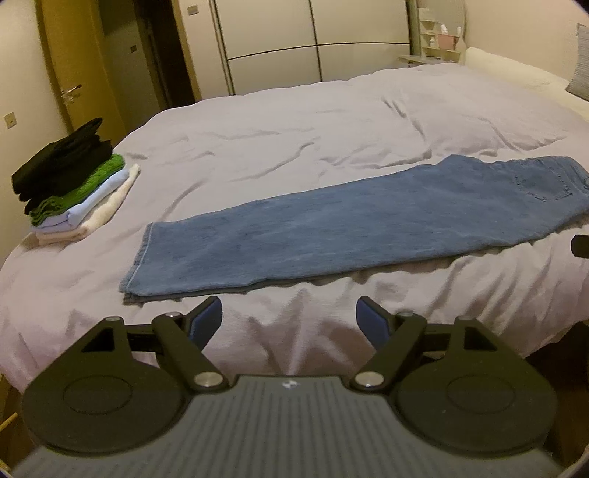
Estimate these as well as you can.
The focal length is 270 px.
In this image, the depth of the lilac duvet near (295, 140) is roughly 28.3 in.
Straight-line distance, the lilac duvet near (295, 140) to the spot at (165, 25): 111.1 in.
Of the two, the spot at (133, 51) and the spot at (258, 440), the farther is the spot at (133, 51).
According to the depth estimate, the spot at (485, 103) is 25.7 in from the camera.
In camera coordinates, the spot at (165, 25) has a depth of 81.0 in.
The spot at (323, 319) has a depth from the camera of 11.7 in.
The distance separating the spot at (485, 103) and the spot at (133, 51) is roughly 126.5 in.
